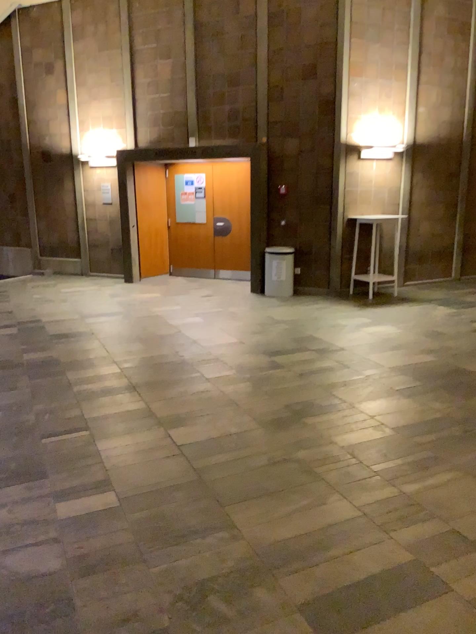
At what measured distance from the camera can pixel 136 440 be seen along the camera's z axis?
3.34 meters

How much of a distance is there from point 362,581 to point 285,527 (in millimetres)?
450

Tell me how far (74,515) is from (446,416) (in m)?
2.52

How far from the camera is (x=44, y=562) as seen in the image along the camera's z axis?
7.34 ft

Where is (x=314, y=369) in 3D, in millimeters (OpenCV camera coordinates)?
(685, 519, 4633)

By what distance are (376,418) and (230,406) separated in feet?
3.43

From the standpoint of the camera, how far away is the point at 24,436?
342 cm

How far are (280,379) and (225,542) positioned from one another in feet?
7.07

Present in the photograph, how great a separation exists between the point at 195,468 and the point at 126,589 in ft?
3.20

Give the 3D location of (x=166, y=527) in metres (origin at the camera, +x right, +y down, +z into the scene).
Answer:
(-0.33, 1.02, 2.47)

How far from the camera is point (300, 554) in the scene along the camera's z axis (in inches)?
89.4

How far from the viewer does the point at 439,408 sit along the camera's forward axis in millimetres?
3789

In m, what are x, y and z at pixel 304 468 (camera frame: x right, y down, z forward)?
(0.39, 0.90, 3.00)

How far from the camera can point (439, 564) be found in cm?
220

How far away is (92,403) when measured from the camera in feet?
12.9

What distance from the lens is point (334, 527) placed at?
2.45 m

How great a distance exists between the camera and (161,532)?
2.43m
